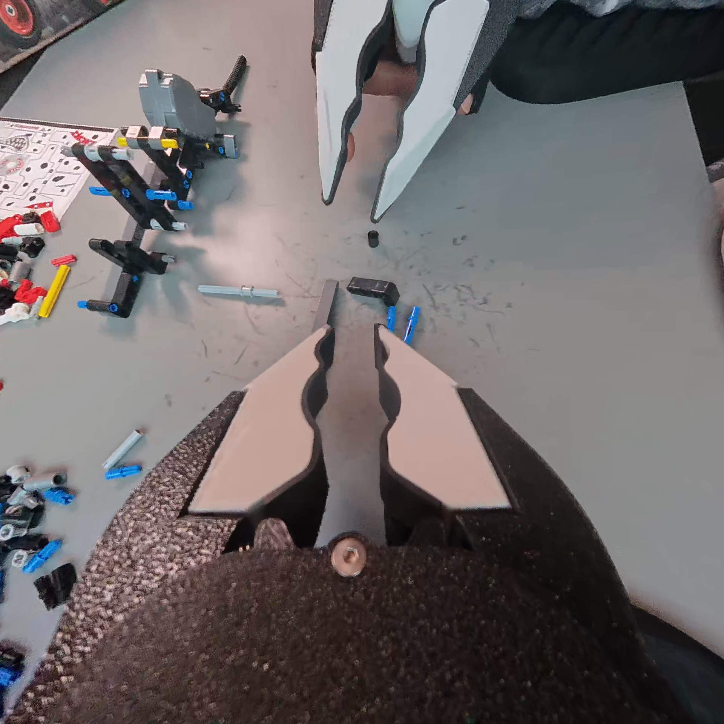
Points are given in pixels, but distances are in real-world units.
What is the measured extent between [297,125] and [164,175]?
0.365ft

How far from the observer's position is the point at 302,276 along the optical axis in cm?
19.9

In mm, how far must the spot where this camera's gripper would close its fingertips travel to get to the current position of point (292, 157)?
175

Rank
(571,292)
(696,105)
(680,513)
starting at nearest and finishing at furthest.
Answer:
(680,513), (571,292), (696,105)

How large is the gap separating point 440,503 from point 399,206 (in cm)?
20.2

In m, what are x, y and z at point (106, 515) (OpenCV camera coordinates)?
(-0.134, 0.081, 0.160)

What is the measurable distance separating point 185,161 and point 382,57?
0.147 metres

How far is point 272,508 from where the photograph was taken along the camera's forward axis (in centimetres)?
6.4

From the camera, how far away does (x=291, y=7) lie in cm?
30.3

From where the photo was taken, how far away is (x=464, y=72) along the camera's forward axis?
0.481ft

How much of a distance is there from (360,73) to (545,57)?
0.169 meters

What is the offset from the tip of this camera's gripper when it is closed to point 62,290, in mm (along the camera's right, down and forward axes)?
(-208, -35, 58)

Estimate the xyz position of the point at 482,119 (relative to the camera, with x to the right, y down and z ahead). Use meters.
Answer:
(0.091, -0.184, 0.231)

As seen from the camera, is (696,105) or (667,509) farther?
(696,105)

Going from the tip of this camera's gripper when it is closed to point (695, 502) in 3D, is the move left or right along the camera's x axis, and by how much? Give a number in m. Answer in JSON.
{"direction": "right", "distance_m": 0.153}

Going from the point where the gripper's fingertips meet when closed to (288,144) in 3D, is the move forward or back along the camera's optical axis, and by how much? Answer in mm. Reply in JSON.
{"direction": "forward", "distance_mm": 88}

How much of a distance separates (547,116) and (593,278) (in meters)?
0.141

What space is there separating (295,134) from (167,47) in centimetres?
19.5

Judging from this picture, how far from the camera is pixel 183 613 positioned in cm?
4.5

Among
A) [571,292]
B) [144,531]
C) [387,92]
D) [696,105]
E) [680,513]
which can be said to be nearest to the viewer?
[144,531]

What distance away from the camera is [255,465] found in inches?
2.82

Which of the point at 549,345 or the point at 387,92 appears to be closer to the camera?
the point at 549,345

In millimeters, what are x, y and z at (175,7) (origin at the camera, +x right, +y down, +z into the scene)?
(-197, -375, 321)

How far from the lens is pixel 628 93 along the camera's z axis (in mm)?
226

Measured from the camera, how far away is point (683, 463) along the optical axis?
0.145 metres

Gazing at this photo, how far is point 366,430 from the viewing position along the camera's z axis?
0.163m

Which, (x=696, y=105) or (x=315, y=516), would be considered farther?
(x=696, y=105)
